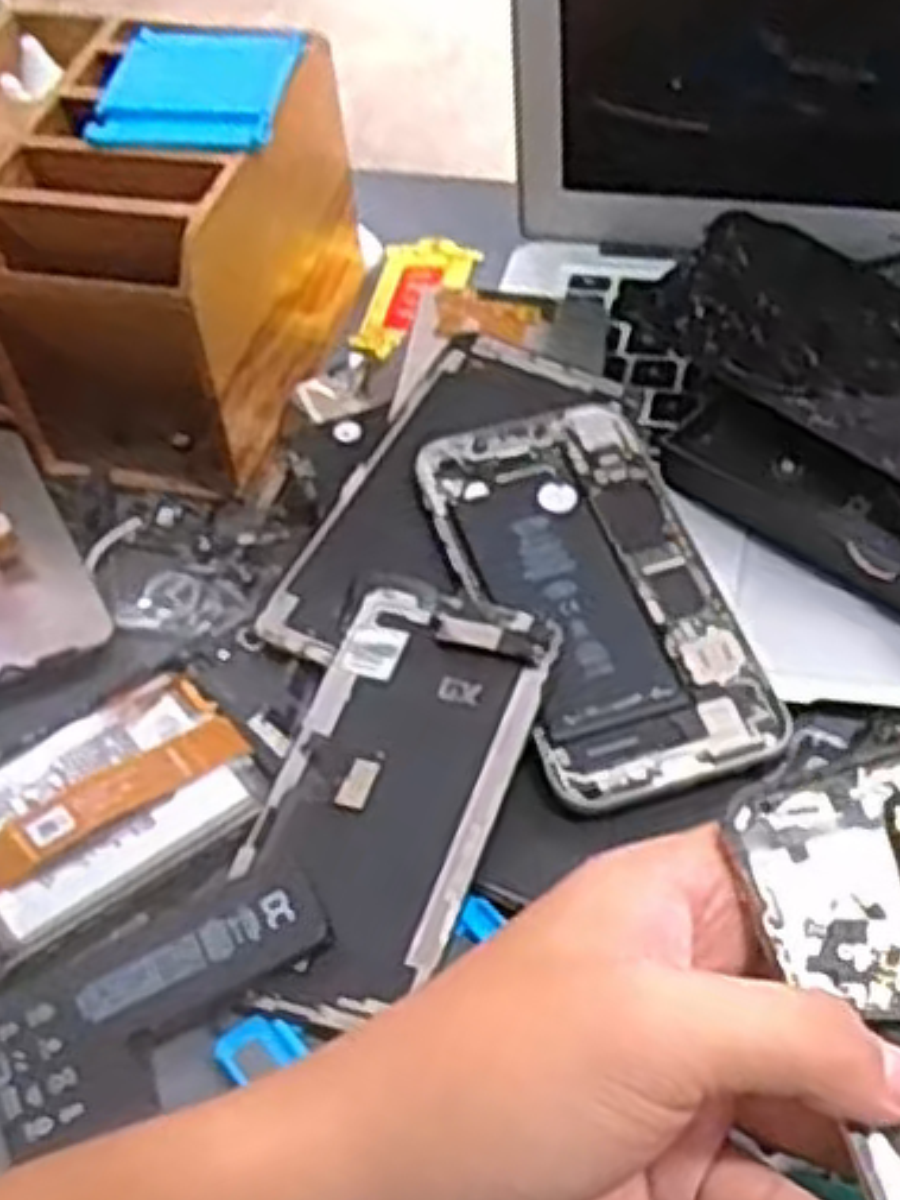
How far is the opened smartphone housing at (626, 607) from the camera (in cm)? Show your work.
Edges: (515, 421), (686, 792)
True size ≈ 12.8 cm
Size in pixels = √((686 − 515)² + (792 − 421)²) = 409 px
Focal length ≈ 1440 px
Distance = focal length × true size ÷ size in pixels = 1440 × 12.8 ÷ 409 = 45.1 cm
